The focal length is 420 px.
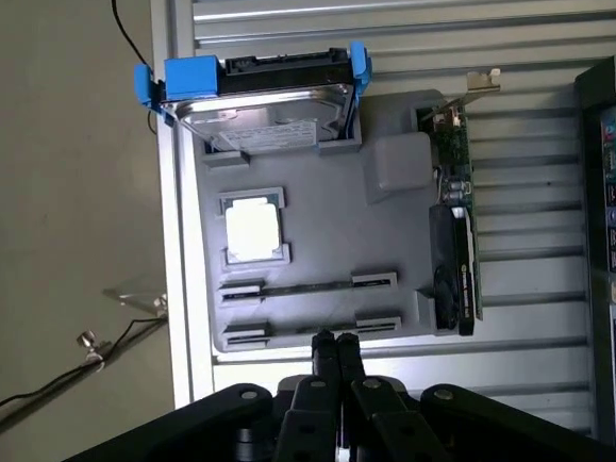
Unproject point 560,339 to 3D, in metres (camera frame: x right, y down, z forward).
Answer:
(0.217, 0.093, 0.360)

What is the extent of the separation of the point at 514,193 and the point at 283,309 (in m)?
0.222

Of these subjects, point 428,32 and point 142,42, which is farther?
point 142,42

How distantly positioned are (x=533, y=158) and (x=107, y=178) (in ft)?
3.989

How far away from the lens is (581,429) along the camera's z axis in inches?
14.08

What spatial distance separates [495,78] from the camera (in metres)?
0.233

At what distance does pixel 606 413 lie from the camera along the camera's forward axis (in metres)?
0.344

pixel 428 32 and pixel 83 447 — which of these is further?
pixel 83 447

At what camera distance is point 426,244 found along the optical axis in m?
0.348

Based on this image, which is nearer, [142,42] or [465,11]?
[465,11]

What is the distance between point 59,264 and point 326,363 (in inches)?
54.39

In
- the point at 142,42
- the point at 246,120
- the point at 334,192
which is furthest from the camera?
the point at 142,42

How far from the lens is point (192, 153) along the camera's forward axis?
0.369 meters

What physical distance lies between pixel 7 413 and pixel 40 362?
1.074 m

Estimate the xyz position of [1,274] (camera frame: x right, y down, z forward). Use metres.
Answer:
(-0.959, 0.135, 1.284)

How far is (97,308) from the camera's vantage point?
4.145 feet

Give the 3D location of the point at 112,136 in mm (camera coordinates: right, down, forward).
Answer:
(-598, -287, 1266)

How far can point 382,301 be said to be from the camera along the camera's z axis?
13.82 inches

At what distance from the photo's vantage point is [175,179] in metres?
0.366

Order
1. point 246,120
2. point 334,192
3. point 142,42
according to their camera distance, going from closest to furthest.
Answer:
1. point 246,120
2. point 334,192
3. point 142,42

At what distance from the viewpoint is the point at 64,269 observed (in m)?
1.271

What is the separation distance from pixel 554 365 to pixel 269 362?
0.247 meters

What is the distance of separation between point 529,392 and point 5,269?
1.464 m
